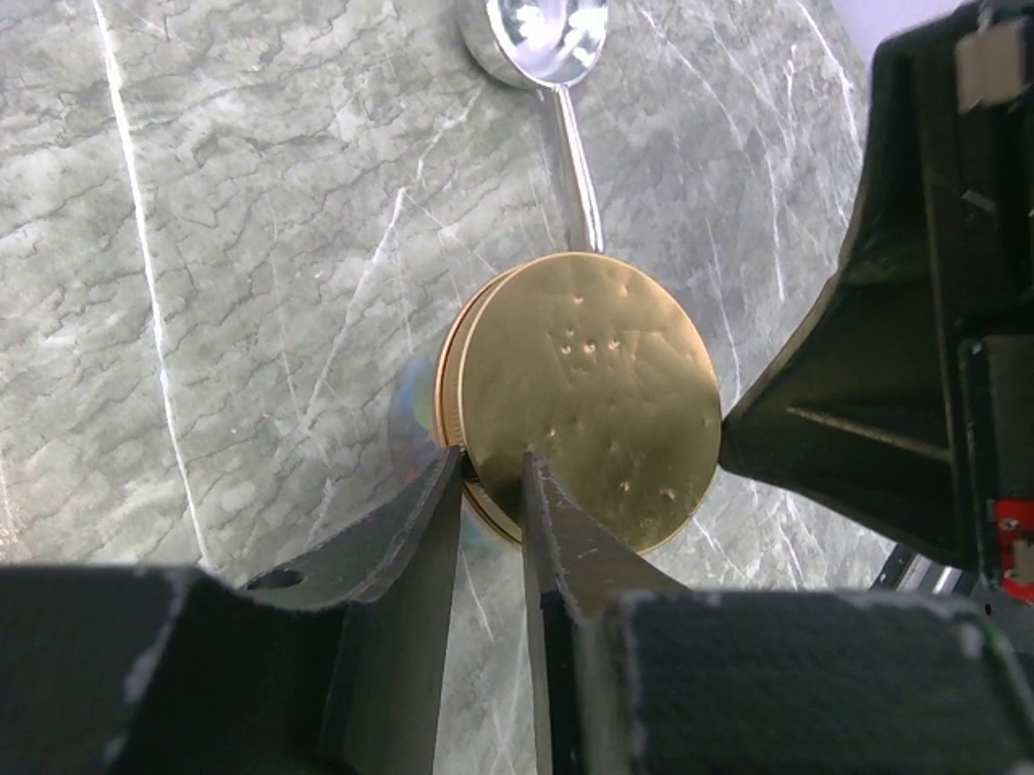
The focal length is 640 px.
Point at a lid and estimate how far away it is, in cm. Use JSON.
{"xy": [590, 388], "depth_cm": 16.4}
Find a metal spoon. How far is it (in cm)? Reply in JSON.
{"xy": [542, 41], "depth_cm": 24.9}
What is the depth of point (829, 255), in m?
0.343
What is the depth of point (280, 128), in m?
0.209
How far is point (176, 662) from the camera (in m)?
0.032
